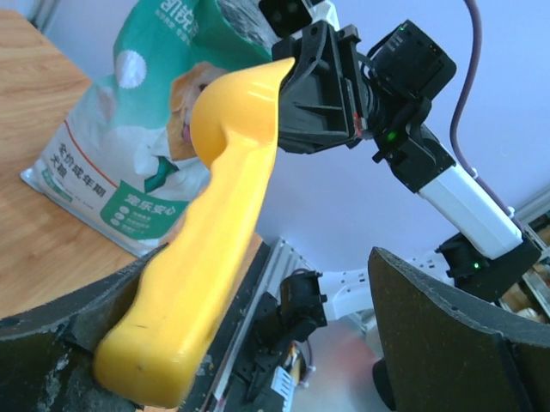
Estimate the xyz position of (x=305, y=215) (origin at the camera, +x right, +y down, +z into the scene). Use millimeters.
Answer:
(72, 21, 882)

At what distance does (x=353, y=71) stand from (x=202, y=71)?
0.211 metres

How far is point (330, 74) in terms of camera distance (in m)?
0.304

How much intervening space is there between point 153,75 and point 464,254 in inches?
18.67

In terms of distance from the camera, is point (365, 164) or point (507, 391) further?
point (365, 164)

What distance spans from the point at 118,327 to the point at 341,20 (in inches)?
29.19

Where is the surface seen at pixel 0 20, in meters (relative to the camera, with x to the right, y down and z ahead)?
(-0.526, -0.357, 0.707)

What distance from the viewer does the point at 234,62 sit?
1.460 ft

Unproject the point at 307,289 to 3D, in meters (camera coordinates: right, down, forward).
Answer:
(0.050, 0.130, 0.576)

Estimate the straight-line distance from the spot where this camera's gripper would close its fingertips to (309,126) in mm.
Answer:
162

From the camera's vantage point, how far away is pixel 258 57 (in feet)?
1.405

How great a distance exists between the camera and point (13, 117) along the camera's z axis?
1.886 feet

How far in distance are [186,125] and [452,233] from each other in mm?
640

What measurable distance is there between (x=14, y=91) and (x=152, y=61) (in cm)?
35.0

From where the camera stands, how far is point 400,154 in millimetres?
410

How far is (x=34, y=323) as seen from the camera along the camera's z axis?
73 mm

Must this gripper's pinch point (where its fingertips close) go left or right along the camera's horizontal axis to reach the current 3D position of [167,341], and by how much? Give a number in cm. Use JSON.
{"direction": "left", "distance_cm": 2.3}

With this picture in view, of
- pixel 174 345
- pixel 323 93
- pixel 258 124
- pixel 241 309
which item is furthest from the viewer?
pixel 241 309

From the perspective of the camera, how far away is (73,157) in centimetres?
47.2

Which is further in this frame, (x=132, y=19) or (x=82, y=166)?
(x=82, y=166)

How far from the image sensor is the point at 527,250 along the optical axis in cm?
48.8

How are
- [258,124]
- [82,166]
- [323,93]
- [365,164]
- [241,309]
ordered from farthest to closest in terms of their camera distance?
[365,164]
[241,309]
[82,166]
[323,93]
[258,124]

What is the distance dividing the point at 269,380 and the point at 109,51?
754 mm

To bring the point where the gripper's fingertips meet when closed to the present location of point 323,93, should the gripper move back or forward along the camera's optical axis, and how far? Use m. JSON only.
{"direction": "forward", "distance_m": 0.158}

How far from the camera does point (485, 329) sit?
72mm

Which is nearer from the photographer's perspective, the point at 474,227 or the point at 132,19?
the point at 132,19

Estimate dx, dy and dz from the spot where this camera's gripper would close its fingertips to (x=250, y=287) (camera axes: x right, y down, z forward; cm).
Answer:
(-4.6, 14.1, 57.4)
